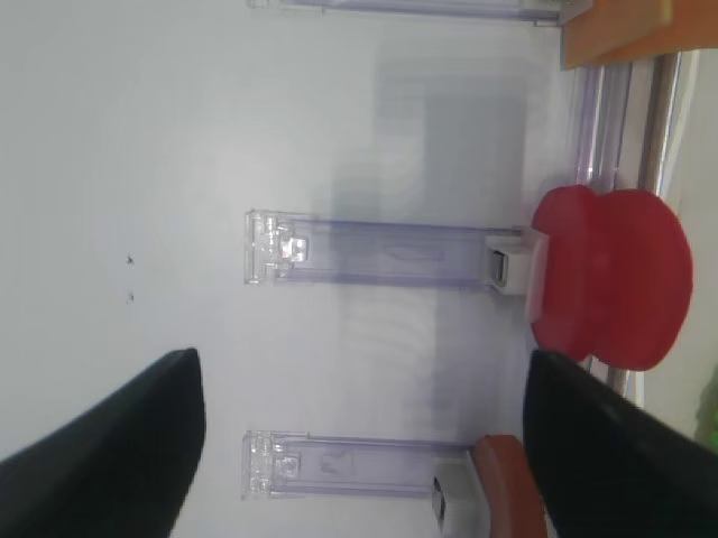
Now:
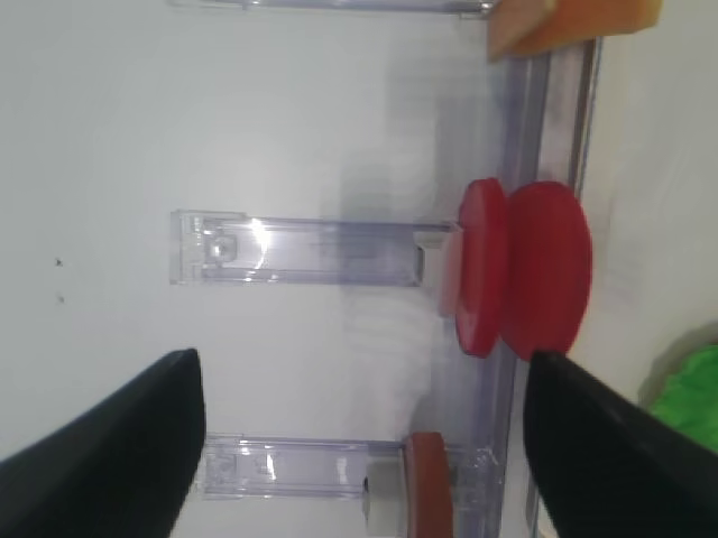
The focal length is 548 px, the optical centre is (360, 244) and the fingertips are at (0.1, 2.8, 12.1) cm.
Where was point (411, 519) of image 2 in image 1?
[494, 520]
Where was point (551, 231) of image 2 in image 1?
[648, 239]
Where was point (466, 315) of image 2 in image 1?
[549, 321]
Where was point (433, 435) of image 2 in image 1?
[508, 438]
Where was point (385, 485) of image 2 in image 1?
[458, 486]
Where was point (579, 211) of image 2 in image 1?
[676, 220]
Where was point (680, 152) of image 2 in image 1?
out of view
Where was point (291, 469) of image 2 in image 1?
[358, 468]
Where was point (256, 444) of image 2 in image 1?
[323, 443]
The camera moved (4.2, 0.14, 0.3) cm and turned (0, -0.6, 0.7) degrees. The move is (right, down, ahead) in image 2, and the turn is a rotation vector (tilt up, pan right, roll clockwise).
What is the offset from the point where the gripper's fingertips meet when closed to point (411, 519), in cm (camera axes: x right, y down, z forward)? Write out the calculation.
Same point in image 1: (494, 520)
Lens distortion: small
Without the rotation = (494, 520) rotated by (0, 0.6, -0.7) degrees = (503, 519)
Parallax in x = 503 - 411 = 92 px
Pixels from centre = 503 - 360 = 143 px
Depth = (focal length · move right - pixels from centre · move ahead) / parallax = (548 · 4.2 - 143 · 0.3) / 92 = (2301.6 - 42.9) / 92 = 2258.7 / 92 = 24.6 cm
Right of the camera = (x - centre x) · depth / focal length = (411 - 360) · 24.6 / 548 = 2.3 cm
Down from the camera = (y - centre y) · depth / focal length = (519 - 244) · 24.6 / 548 = 12.3 cm
Offset = (right, down, depth) - fingertips = (2.3, 12.3, 24.6) - (0.1, 2.8, 12.1) = (2.2, 9.5, 12.5) cm
Would closing now pinch that exact spot? no
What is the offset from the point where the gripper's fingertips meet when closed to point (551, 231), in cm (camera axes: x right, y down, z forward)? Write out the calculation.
Same point in image 1: (648, 239)
Lens distortion: small
Without the rotation = (648, 239) rotated by (0, 0.6, -0.7) degrees = (655, 235)
Parallax in x = 655 - 551 = 104 px
Pixels from centre = 655 - 360 = 295 px
Depth = (focal length · move right - pixels from centre · move ahead) / parallax = (548 · 4.2 - 295 · 0.3) / 104 = (2301.6 - 88.5) / 104 = 2213.1 / 104 = 21.3 cm
Right of the camera = (x - centre x) · depth / focal length = (551 - 360) · 21.3 / 548 = 7.4 cm
Down from the camera = (y - centre y) · depth / focal length = (231 - 244) · 21.3 / 548 = -0.5 cm
Offset = (right, down, depth) - fingertips = (7.4, -0.5, 21.3) - (0.1, 2.8, 12.1) = (7.3, -3.3, 9.2) cm
Would closing now pinch that exact spot? no
